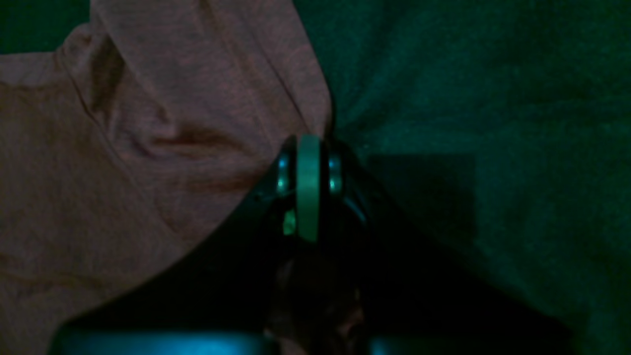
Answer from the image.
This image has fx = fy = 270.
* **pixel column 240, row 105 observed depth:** 0.118 meters.
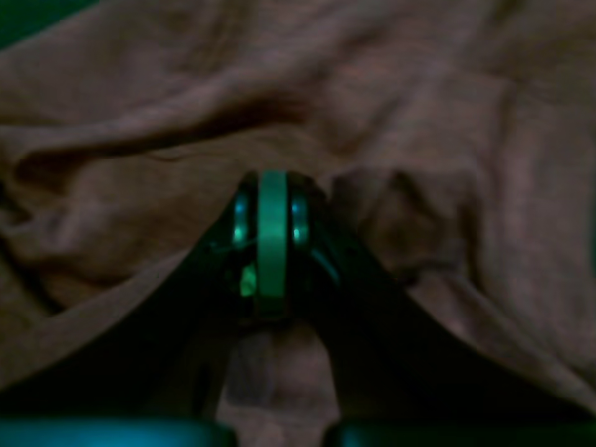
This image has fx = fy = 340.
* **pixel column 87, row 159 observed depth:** 0.116 meters.
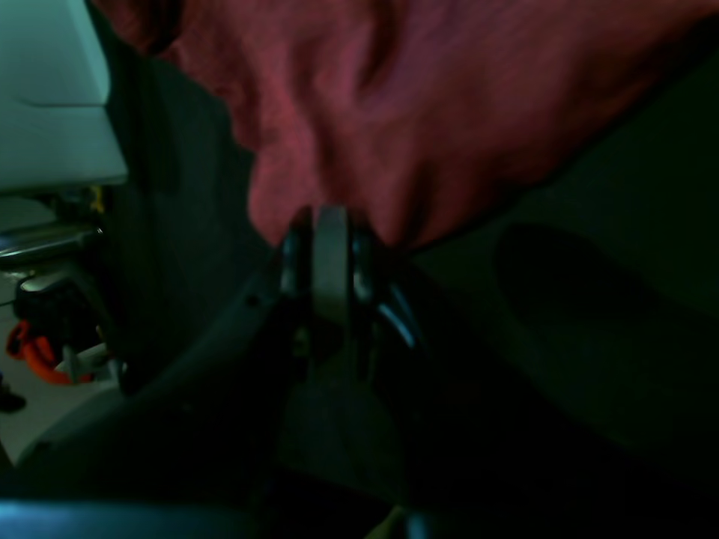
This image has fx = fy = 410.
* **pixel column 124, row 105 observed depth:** 0.454 meters.
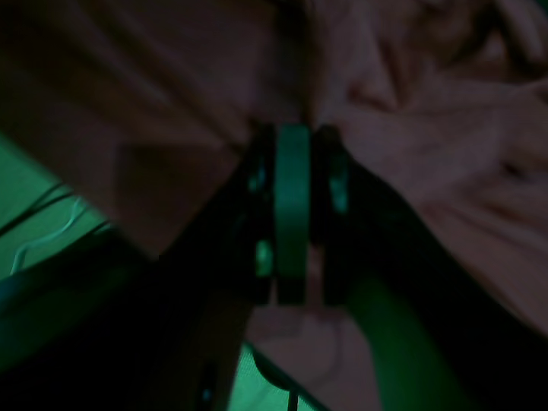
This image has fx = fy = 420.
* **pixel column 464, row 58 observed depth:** 0.185 meters.
